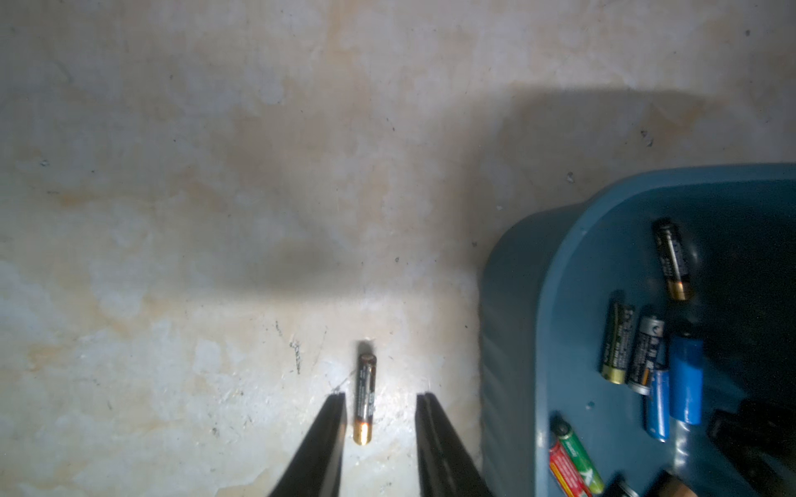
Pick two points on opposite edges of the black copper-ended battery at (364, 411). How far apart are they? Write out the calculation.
Actual size ~ 4.6 cm
Edges: (362, 445), (368, 353)
Apparent size = sqrt((368 - 362)**2 + (445 - 353)**2) = 92 px
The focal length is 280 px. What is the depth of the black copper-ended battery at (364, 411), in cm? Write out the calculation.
Depth = focal length * actual size / apparent size = 280 * 4.6 / 92 = 14.0 cm
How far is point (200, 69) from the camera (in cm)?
13.2
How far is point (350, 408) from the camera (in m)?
0.15
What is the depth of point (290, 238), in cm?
14.2
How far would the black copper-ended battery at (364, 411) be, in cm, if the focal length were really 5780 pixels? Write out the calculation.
Depth = focal length * actual size / apparent size = 5780 * 4.6 / 92 = 289.0 cm
